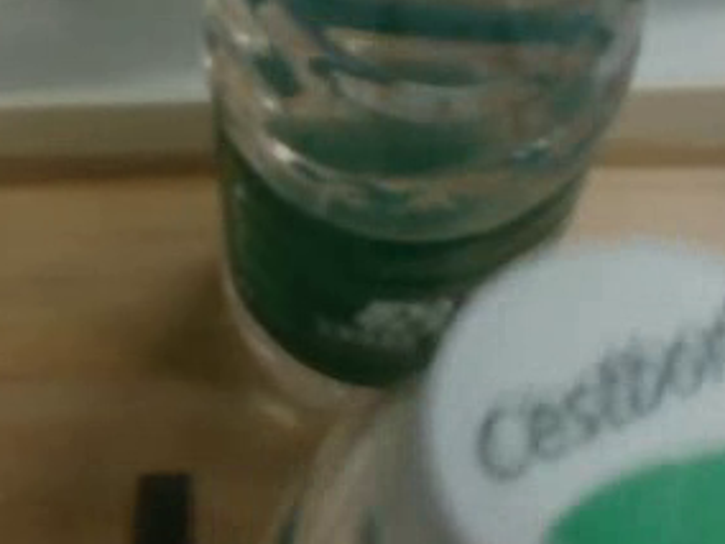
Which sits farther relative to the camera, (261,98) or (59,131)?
(59,131)

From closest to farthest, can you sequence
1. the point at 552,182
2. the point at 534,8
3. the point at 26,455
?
the point at 534,8, the point at 552,182, the point at 26,455

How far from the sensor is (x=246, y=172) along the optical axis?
0.738 ft

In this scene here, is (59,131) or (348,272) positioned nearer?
(348,272)

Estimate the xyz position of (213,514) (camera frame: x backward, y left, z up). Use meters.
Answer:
(-0.293, 0.028, -0.046)

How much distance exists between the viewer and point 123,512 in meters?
0.293

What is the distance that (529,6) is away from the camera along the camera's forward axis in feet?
0.599

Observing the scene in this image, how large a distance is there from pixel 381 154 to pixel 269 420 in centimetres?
11.0

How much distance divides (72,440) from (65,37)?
0.095m

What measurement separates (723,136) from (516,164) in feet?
0.428

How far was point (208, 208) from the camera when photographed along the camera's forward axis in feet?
1.043

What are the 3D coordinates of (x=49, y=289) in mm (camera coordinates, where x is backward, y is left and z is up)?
(-310, 64, -4)

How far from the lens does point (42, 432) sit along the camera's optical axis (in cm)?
29.8

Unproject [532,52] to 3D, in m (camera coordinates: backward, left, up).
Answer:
(-0.188, -0.020, 0.026)

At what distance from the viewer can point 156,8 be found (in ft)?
1.119

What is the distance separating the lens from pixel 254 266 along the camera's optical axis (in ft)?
0.831

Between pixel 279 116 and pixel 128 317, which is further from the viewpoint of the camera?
pixel 128 317

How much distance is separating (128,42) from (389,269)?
0.134 m

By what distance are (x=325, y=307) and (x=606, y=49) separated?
2.79 inches

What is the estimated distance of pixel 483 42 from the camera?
0.609 feet

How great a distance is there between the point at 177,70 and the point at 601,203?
3.73 inches

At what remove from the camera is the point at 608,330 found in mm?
143

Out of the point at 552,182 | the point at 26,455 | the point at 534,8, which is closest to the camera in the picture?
the point at 534,8
